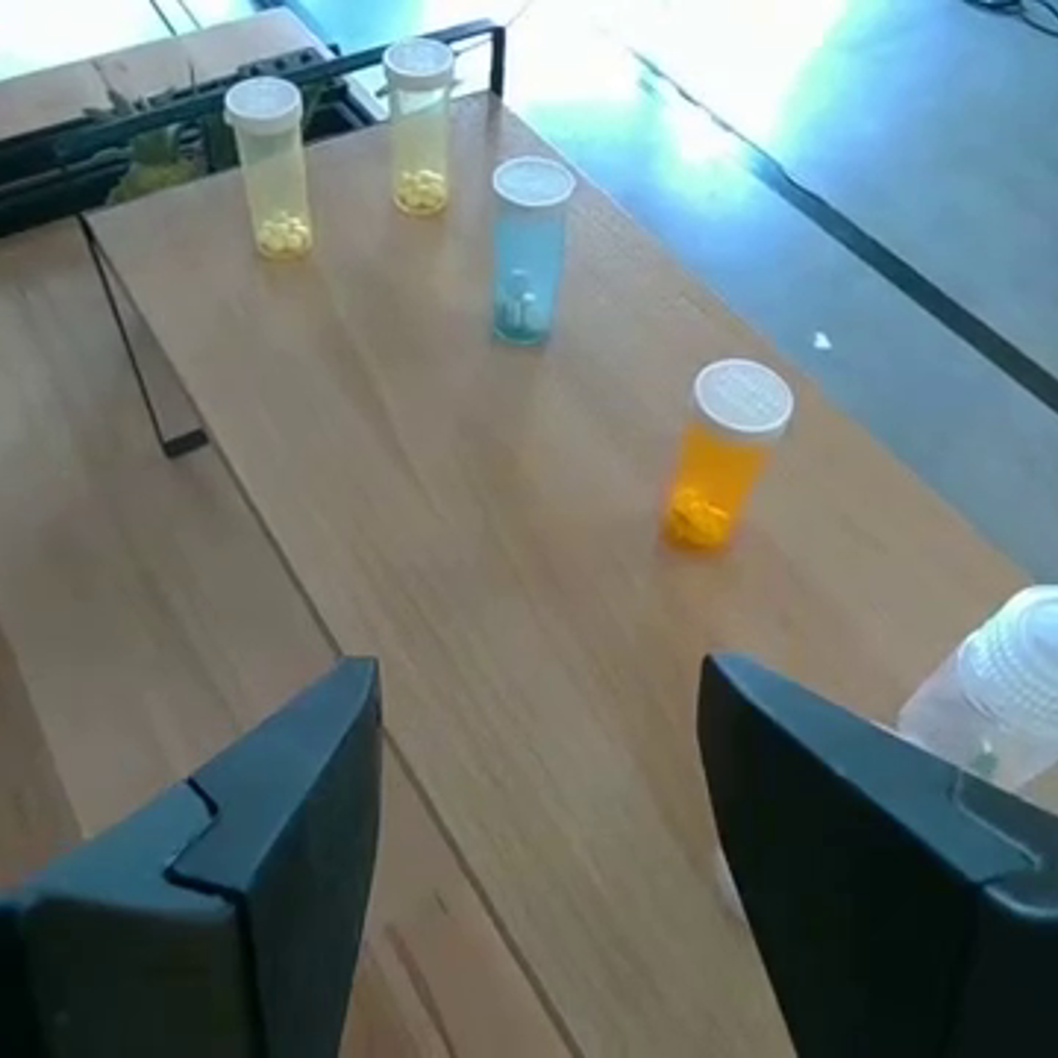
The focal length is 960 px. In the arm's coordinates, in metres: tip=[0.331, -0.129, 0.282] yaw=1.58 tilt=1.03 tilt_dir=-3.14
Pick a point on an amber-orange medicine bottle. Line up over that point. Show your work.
Amber-orange medicine bottle: at (745, 395)
Going straight down, the gripper lands: below the image
Error right in the image ≈ 0.064 m
Error up in the image ≈ 0.133 m
Image right, in the arm's axes = (cos(yaw), sin(yaw)) = (cos(1.58), sin(1.58)) = (-0.009, 1.000)
Image up, in the arm's axes = (-sin(yaw), cos(yaw)) = (-1.000, -0.009)
Move = error right × image right + error up × image up = 0.064 × (-0.009, 1.000) + 0.133 × (-1.000, -0.009) = (-0.134, 0.063) m
New position = tip + move = (0.331, -0.129) + (-0.134, 0.063) = (0.197, -0.066) m
Distance to move = √((-0.134)² + 0.063²) = 0.148 m
Already lined up (within 0.02 m)? 0.148 ≥ 0.02, so no
